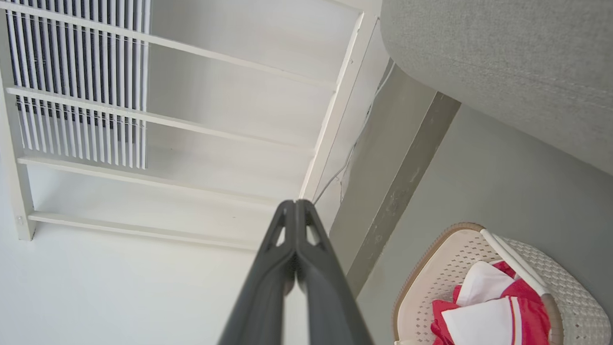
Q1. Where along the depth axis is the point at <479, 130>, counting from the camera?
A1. about 61.7 cm

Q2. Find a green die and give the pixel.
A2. I can't tell, because I don't see any green die.

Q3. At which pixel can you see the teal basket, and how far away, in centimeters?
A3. I can't see the teal basket here.

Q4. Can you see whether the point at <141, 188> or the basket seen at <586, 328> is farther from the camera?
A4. the point at <141, 188>

